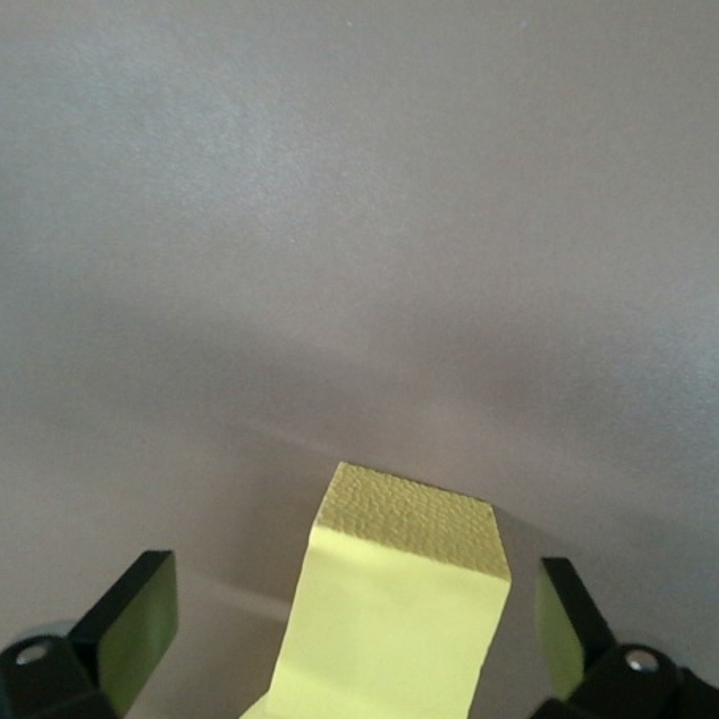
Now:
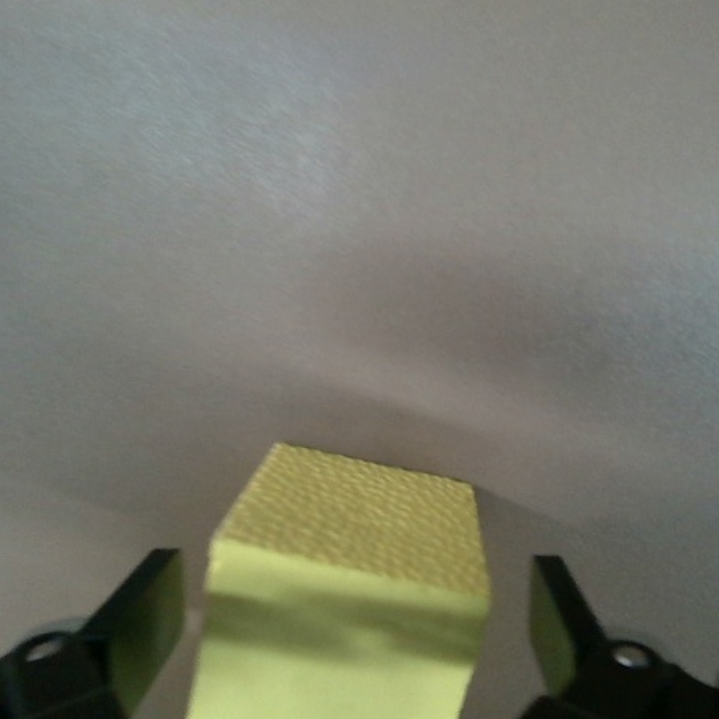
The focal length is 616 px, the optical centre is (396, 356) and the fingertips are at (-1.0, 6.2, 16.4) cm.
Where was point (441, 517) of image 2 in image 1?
[470, 525]
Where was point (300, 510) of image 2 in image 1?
[367, 511]
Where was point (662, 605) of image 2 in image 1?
[638, 613]
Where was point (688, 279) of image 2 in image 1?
[666, 355]
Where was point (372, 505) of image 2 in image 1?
[419, 513]
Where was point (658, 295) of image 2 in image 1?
[643, 365]
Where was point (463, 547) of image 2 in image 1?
[488, 546]
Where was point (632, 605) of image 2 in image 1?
[613, 612]
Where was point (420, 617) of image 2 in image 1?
[459, 592]
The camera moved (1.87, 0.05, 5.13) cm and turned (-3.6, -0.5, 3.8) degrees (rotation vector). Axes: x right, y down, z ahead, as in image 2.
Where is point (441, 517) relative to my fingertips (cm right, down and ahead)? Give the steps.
In image 1: (470, 525)
Lens distortion: small
With the camera's turn undone = (470, 525) rotated by (3.6, 0.5, -3.8) degrees = (484, 479)
Disparity in x = 484 - 441 = 43 px
Pixels from centre = 484 - 396 = 88 px
Depth = (focal length × move right - pixels from centre × move ahead) / disparity = (616 × 1.87 - 88 × 5.13) / 43 = (1151.92 - 451.44) / 43 = 700.48 / 43 = 16.3 cm
Right of the camera = (x - centre x) × depth / focal length = (441 - 396) × 16.3 / 616 = 1.2 cm
Down from the camera = (y - centre y) × depth / focal length = (517 - 356) × 16.3 / 616 = 4.3 cm
Offset = (right, down, depth) - fingertips = (1.2, 4.3, 16.3) - (-1.0, 6.2, 16.4) = (2.2, -1.9, -0.1) cm
Between the fingers? no
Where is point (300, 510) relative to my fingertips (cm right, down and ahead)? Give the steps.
In image 1: (367, 511)
Lens distortion: small
With the camera's turn undone = (367, 511) rotated by (3.6, 0.5, -3.8) degrees = (382, 472)
Disparity in x = 382 - 300 = 82 px
Pixels from centre = 382 - 396 = -14 px
Depth = (focal length × move right - pixels from centre × move ahead) / disparity = (616 × 1.87 - (-14) × 5.13) / 82 = (1151.92 - (-71.82)) / 82 = 1223.74 / 82 = 14.9 cm
Right of the camera = (x - centre x) × depth / focal length = (300 - 396) × 14.9 / 616 = -2.3 cm
Down from the camera = (y - centre y) × depth / focal length = (510 - 356) × 14.9 / 616 = 3.7 cm
Offset = (right, down, depth) - fingertips = (-2.3, 3.7, 14.9) - (-1.0, 6.2, 16.4) = (-1.3, -2.5, -1.5) cm
Between the fingers? no
